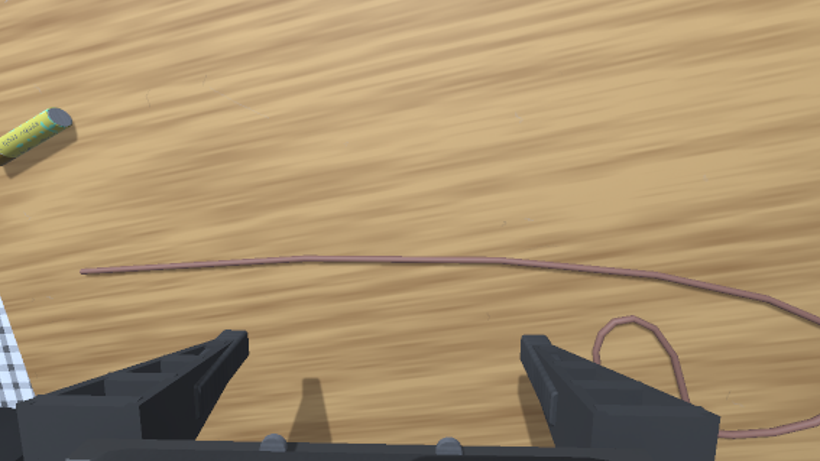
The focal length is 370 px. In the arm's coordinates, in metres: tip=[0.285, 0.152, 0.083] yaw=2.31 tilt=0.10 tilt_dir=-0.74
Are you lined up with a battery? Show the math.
Battery: at (26, 136)
Where the gripper would land: (403, 286)
Offset right in the image ≈ -0.174 m
Offset up in the image ≈ 0.068 m
Image right, in the arm's axes = (cos(yaw), sin(yaw)) = (cos(2.31), sin(2.31)) = (-0.674, 0.739)
Image up, in the arm's axes = (-sin(yaw), cos(yaw)) = (-0.739, -0.674)
Move = offset right · image right + offset up · image up = -0.174 · (-0.674, 0.739) + 0.068 · (-0.739, -0.674) = (0.067, -0.174) m
Goal = tip + move = (0.285, 0.152) + (0.067, -0.174) = (0.352, -0.022) m
Length of the move = √(0.067² + (-0.174)²) = 0.186 m
Lined up (within 0.02 m)? 0.186 ≥ 0.02, so no
